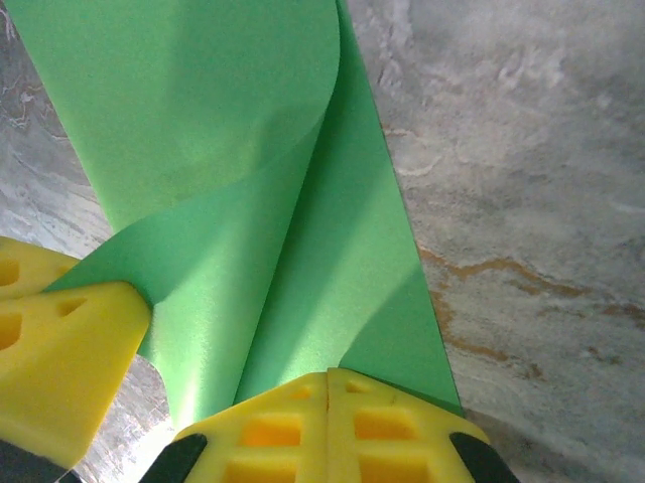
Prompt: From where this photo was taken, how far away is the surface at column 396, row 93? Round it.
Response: 6 cm

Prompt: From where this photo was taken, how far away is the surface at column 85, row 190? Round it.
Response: 14 cm

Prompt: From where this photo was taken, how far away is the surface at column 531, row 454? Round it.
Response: 7 cm

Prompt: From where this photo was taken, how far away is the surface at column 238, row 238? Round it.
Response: 8 cm

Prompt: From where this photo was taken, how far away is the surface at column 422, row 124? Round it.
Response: 6 cm

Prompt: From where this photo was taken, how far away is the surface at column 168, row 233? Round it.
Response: 9 cm

